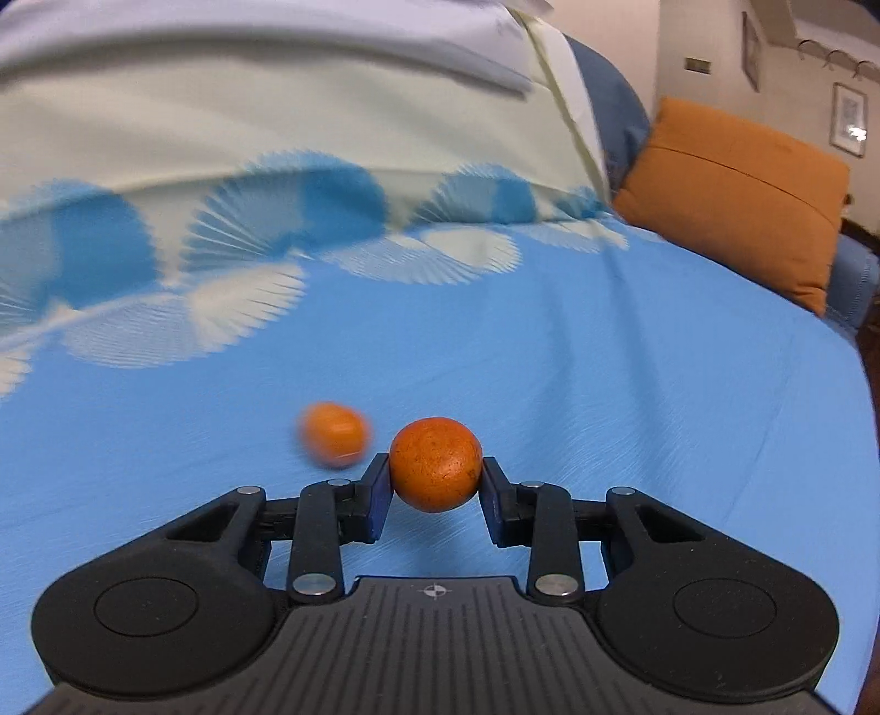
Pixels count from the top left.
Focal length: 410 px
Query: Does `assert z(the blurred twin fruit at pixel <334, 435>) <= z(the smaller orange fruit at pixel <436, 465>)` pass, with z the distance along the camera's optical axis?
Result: No.
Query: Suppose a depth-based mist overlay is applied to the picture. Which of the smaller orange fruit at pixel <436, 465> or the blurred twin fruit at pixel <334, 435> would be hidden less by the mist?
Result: The smaller orange fruit.
